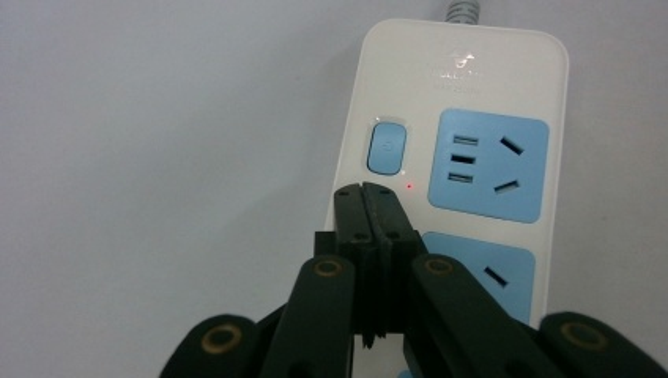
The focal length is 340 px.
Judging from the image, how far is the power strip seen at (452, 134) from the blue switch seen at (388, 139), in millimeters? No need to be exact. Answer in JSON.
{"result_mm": 21}
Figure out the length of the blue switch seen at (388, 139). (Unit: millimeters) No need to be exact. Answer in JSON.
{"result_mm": 18}
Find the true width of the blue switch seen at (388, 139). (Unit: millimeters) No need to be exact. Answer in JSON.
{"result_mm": 11}
